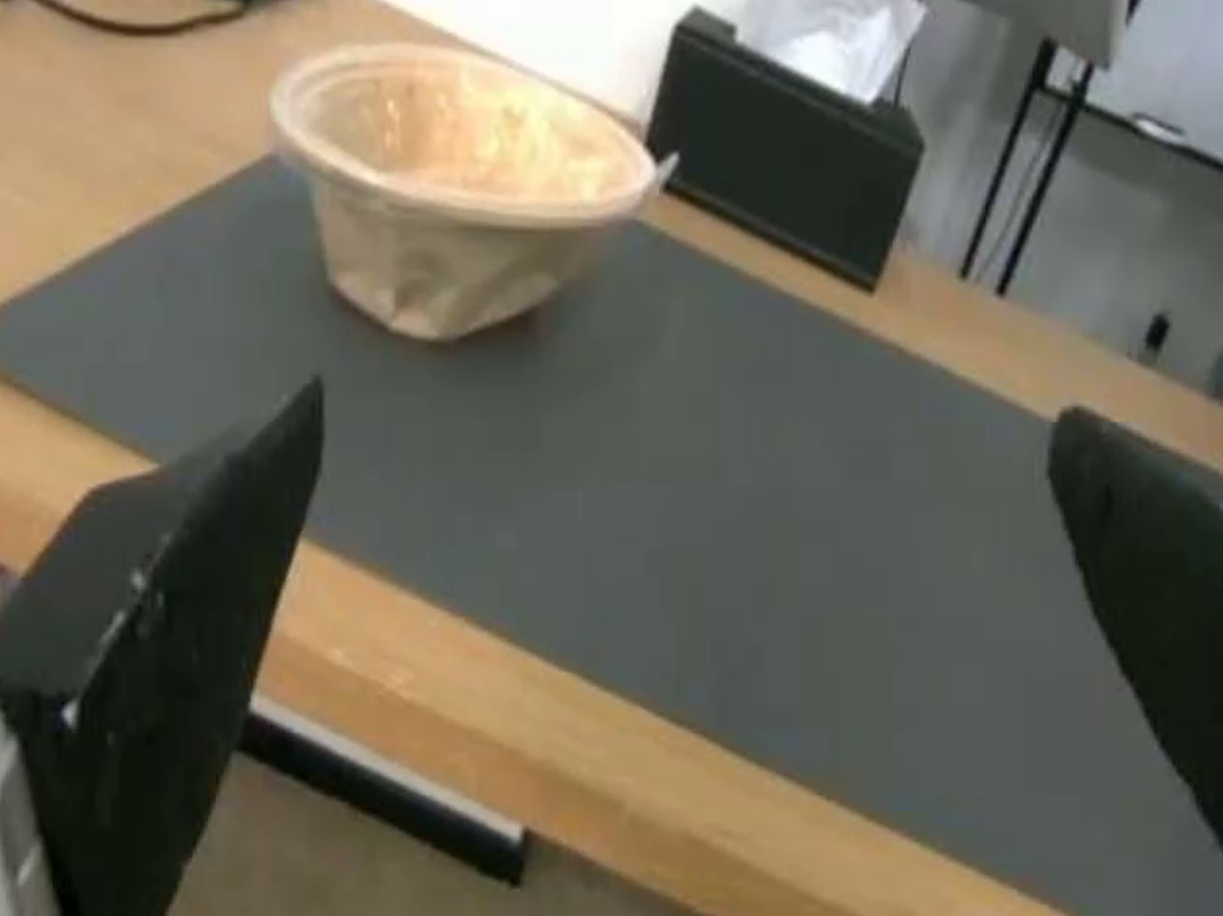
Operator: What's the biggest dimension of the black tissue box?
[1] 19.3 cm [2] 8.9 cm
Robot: [1]
